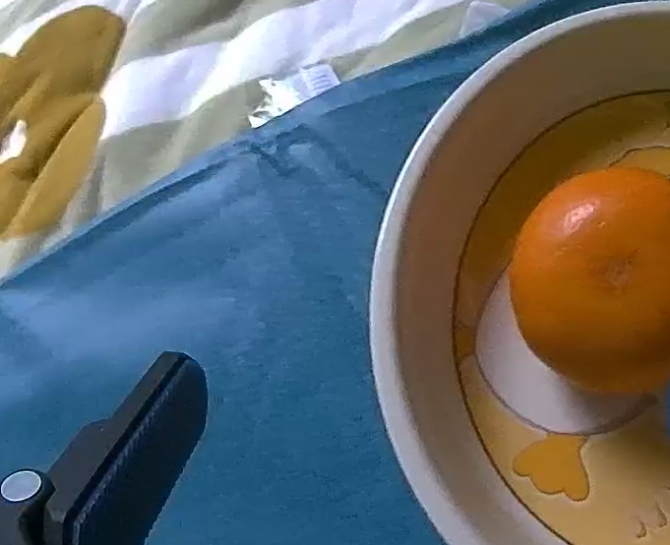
How far does the point at (501, 139) sit from the point at (643, 196), in centimeters? A rough figure will do. Number only.
6
I want to know how far the point at (35, 98) is from the camera. (in centimeters) A rough figure will do. Number only.
51
Which is nearer in depth, the point at (482, 299) or the point at (168, 363)?
point at (168, 363)
From where the camera sits, does the point at (643, 196) lie nearer than the point at (501, 139)? (yes/no)
Yes
How much is the distance from the point at (325, 12) to the point at (213, 318), in centimeters? A rough figure will do. Number only.
38
is the point at (213, 318) closer than 40 cm to the camera
(yes/no)
Yes
